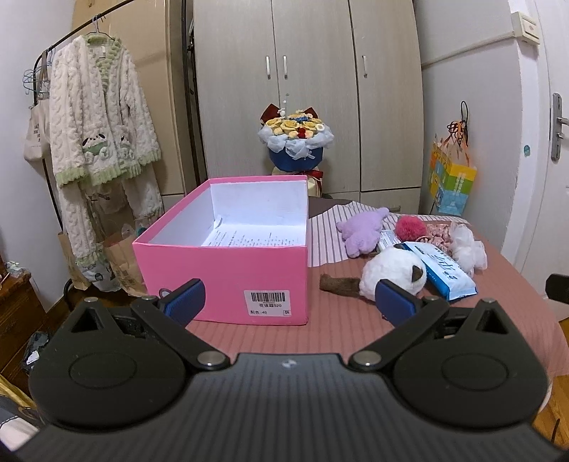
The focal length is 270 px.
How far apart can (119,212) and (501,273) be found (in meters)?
1.585

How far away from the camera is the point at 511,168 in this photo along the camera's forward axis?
567 millimetres

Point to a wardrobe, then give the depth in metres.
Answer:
(306, 89), 1.024 metres

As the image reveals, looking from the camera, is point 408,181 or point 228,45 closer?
point 228,45

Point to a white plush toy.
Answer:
(389, 272)

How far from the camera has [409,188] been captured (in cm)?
122.0

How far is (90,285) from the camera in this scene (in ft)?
4.024

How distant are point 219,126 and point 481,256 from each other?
104.7cm

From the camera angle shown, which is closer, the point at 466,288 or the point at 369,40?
the point at 466,288

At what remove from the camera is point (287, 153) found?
2.834 feet

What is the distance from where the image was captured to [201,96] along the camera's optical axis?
39.56 inches

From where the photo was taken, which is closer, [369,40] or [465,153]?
[465,153]

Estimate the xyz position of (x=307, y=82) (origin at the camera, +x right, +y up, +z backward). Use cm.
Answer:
(8.7, 57.4, -101.3)

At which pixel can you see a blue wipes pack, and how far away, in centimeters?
(445, 272), 30.1 centimeters

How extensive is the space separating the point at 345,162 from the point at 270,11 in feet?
2.507

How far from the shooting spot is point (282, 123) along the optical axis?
0.870m

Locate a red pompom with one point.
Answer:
(409, 227)

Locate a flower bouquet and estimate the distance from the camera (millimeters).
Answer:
(295, 142), 842 millimeters

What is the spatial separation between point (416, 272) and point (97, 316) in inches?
11.63

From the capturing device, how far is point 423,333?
0.222 ft

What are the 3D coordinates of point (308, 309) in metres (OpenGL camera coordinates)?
(0.027, -0.112, -0.318)

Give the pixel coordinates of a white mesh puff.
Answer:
[468, 248]

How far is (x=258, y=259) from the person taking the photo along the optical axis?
255 millimetres
